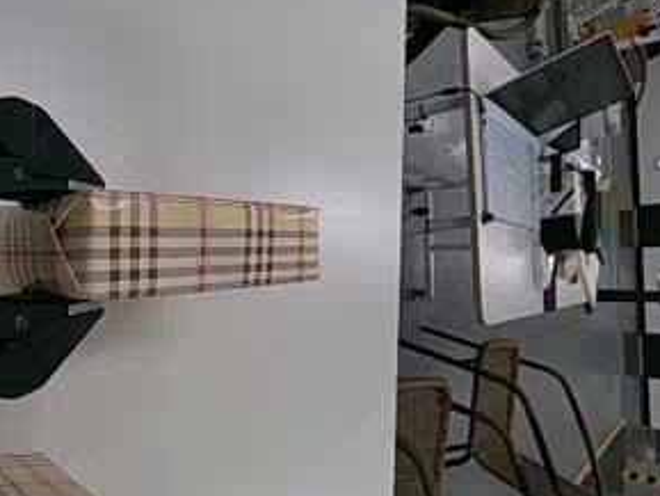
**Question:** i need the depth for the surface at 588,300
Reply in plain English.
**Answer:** From the viewpoint of this photo, the surface at 588,300 is 168.1 cm away.

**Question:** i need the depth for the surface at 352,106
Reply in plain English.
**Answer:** From the viewpoint of this photo, the surface at 352,106 is 43.2 cm away.

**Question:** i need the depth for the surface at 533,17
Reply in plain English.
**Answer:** From the viewpoint of this photo, the surface at 533,17 is 129.7 cm away.

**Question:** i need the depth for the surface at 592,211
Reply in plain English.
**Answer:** From the viewpoint of this photo, the surface at 592,211 is 126.4 cm away.

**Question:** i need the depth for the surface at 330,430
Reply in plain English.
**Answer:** From the viewpoint of this photo, the surface at 330,430 is 38.6 cm away.

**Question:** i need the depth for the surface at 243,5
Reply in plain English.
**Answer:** From the viewpoint of this photo, the surface at 243,5 is 33.0 cm away.

